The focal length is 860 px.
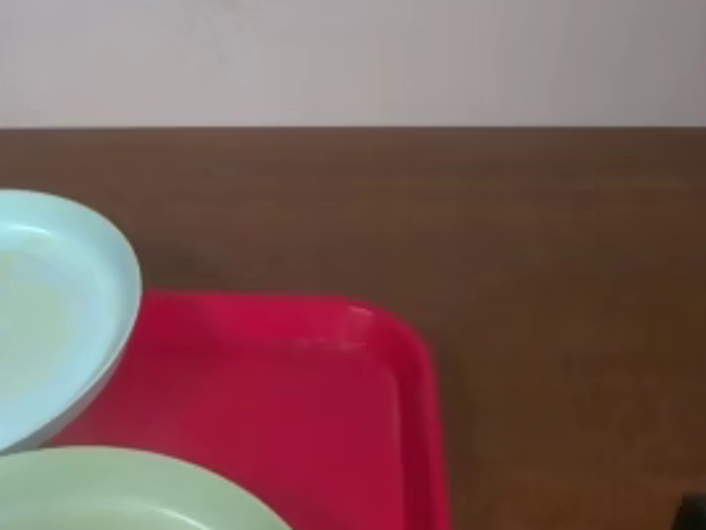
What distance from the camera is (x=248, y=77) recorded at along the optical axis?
0.595m

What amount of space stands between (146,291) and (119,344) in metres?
0.051

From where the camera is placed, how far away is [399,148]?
23.31 inches

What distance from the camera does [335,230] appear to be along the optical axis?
494 millimetres

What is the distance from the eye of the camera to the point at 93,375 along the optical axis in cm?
35.0

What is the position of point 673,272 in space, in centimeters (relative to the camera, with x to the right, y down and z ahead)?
(16.4, 0.3, 46.7)

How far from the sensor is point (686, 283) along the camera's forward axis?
1.500 feet

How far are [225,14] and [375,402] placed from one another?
31.8 centimetres

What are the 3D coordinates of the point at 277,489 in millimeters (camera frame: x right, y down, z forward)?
(-29, 84, 327)

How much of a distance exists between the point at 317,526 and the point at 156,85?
1.249ft

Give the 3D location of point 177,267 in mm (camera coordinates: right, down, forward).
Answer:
(-95, 1, 456)

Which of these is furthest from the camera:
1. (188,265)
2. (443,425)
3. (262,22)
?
(262,22)

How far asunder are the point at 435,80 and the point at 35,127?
294mm

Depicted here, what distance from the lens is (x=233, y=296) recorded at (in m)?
0.399

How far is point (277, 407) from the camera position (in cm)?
36.5

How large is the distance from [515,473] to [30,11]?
441 mm

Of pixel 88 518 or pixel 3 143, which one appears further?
pixel 3 143

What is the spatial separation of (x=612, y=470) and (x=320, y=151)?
12.29 inches

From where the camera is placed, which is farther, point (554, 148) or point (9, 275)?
point (554, 148)

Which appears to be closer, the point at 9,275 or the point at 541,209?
the point at 9,275

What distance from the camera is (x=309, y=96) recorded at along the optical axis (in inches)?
23.77

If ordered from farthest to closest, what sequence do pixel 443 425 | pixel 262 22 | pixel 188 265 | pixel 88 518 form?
1. pixel 262 22
2. pixel 188 265
3. pixel 443 425
4. pixel 88 518

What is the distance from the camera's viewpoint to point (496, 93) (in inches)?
23.91
